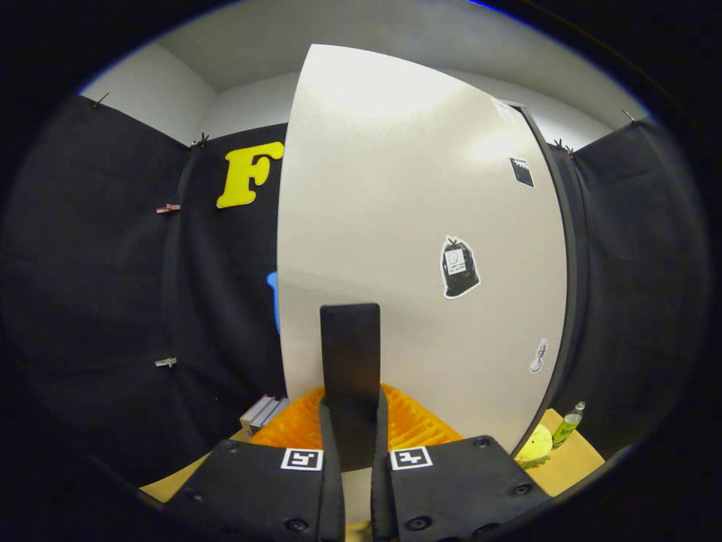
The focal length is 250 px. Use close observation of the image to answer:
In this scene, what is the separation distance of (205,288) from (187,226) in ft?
0.96

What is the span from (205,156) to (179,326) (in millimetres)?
804

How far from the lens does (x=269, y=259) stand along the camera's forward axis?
76.6cm

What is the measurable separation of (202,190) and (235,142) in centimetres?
26.9

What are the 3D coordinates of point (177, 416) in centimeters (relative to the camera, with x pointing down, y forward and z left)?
(63.0, 57.5, 70.5)

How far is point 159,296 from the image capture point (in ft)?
2.23

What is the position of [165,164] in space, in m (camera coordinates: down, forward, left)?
(-0.519, 0.680, 0.799)

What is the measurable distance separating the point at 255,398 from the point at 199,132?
1378mm

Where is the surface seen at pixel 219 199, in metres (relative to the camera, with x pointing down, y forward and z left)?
(-0.310, 0.778, 0.526)

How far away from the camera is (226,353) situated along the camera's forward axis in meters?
0.72

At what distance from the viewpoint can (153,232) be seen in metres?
0.67

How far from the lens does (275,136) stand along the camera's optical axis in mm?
796

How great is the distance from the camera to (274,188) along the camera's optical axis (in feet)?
2.57

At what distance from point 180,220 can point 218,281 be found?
34.1 cm

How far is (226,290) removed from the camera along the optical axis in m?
0.75

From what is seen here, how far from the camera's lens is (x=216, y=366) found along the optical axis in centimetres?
71.0

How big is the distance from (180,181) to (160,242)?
31.9 centimetres

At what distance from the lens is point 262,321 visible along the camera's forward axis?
2.446 feet

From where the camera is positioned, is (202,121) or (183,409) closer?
(183,409)
